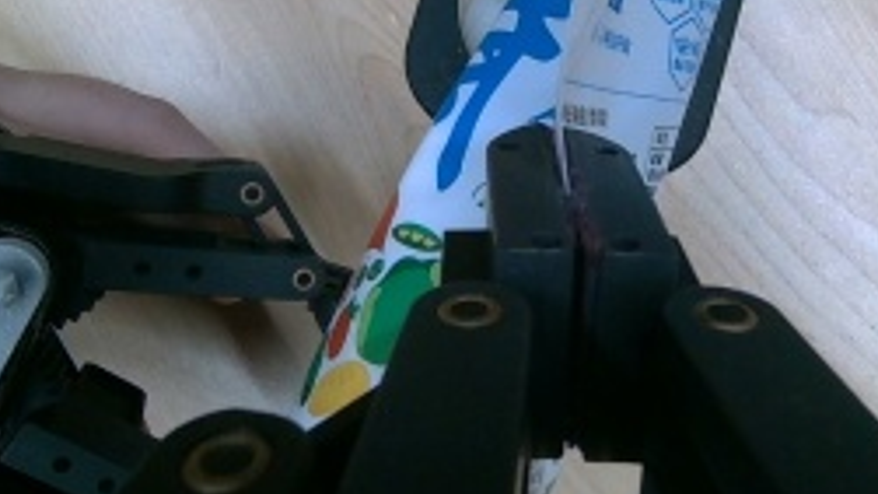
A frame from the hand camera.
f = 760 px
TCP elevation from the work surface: 146 mm
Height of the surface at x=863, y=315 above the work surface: 0 mm
